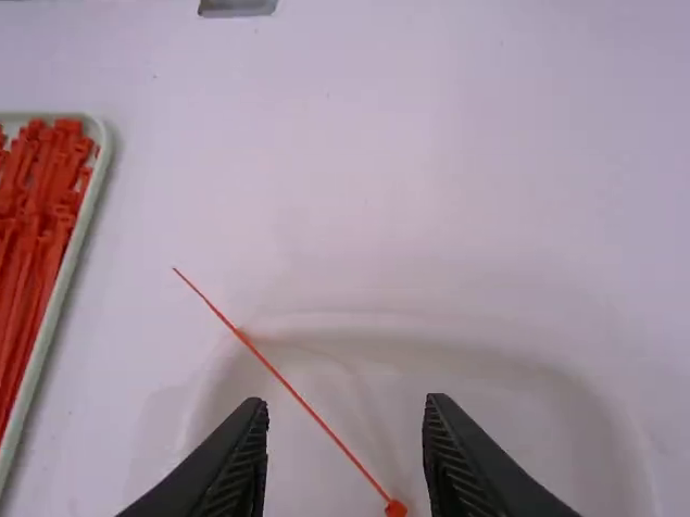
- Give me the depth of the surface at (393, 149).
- 26.6 centimetres
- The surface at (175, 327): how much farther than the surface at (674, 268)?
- 3.8 centimetres
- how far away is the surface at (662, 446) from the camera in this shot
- 19.1 centimetres
